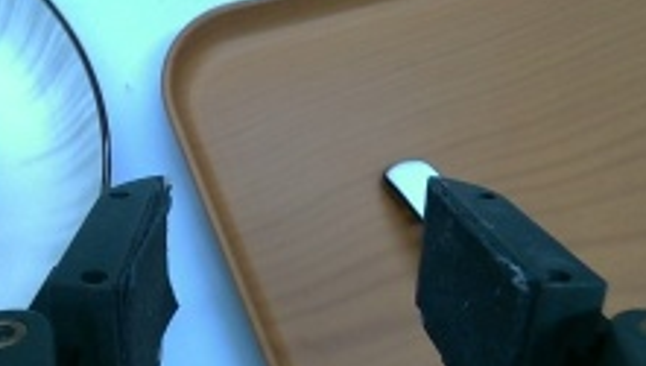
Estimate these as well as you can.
how far away is pixel column 241, row 1 from the camera in this shot
Give it in inches. Tell me briefly.
=> 8.5 in, roughly.
Depth estimate for pixel column 226, row 10, please. Give it in inches. Answer in a sentence.
=> The camera is 8.4 in from pixel column 226, row 10.
Camera distance of pixel column 486, row 156 (inches)? Tell me briefly.
=> Close to 9.0 in.
please estimate depth for pixel column 439, row 33
Give it in inches. Tell me briefly.
=> Roughly 9.7 in.
Give me the range from the camera to pixel column 156, row 13. Give it in inches. Tell me briefly.
=> Depth: 8.7 in.
What is the depth value of pixel column 404, row 144 (inches)? Tell me briefly.
=> Approximately 8.7 in.
